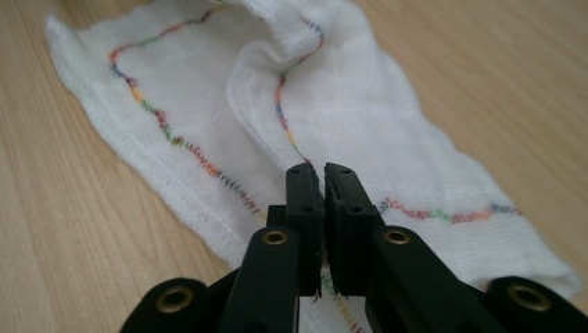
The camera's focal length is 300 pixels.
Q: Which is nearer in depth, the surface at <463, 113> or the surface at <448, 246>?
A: the surface at <448, 246>
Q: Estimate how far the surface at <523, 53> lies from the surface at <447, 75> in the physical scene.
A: around 8.2 cm
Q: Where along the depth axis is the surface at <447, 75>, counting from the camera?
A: around 21.2 cm
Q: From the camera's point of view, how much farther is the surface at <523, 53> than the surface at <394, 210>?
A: around 9.3 cm
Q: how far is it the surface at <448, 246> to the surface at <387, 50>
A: around 14.1 cm
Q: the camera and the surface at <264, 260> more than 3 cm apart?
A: yes
